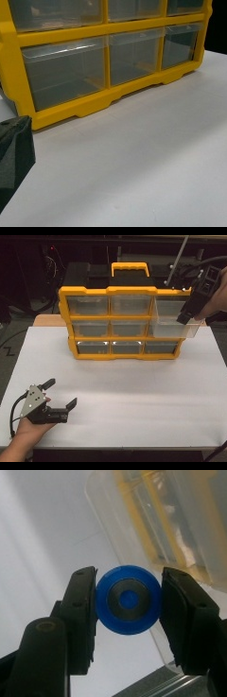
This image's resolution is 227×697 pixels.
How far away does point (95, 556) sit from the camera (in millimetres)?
412

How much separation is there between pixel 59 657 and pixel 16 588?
36.5 cm

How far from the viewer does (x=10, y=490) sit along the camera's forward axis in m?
0.37

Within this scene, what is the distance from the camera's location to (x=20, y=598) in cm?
39.8

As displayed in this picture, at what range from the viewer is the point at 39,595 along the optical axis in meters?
0.40

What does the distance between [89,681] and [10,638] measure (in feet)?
0.53

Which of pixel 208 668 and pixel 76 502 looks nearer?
pixel 208 668

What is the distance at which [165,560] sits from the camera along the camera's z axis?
355 mm

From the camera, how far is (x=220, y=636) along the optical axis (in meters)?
0.07

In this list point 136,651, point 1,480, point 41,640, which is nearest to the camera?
point 41,640

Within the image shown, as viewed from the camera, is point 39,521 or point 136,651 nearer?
point 39,521

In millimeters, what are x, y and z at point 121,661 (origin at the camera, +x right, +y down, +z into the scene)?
(15, 145, 459)

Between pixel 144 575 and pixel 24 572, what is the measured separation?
333 millimetres

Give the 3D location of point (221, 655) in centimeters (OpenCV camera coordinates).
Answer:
(2.9, 2.0, 6.7)

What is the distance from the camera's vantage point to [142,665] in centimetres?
47.0

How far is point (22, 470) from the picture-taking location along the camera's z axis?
0.36m

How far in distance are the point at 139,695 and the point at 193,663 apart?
137.0 cm

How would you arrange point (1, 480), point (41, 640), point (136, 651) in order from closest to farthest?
point (41, 640) → point (1, 480) → point (136, 651)

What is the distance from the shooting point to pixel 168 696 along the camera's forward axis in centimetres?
134.6

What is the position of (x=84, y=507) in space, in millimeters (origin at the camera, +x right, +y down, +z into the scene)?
(-48, -122, 395)

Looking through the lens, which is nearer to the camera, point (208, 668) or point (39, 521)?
point (208, 668)

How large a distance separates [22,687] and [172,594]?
6.0cm

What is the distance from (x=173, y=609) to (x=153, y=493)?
0.23 meters
